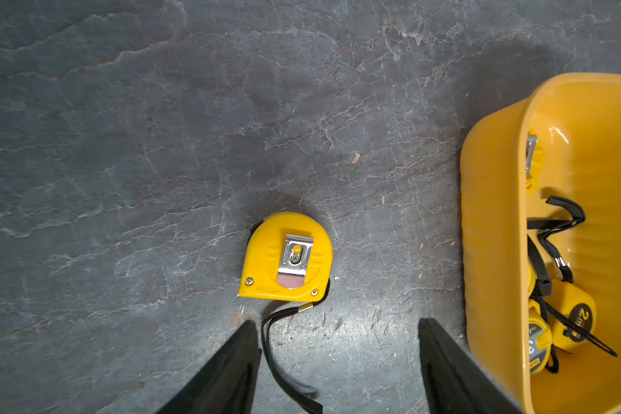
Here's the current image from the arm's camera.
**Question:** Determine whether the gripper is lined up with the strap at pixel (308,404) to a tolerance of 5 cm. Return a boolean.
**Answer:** False

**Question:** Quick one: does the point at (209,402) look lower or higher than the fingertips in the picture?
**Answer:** Lower

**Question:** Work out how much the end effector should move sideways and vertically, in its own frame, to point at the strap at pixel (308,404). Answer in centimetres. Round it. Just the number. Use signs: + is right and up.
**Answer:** -2, -12

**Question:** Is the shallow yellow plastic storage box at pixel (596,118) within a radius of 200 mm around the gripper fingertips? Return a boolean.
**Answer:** False

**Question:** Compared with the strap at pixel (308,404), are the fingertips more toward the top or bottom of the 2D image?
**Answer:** Top

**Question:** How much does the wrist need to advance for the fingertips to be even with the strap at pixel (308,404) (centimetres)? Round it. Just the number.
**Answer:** 3

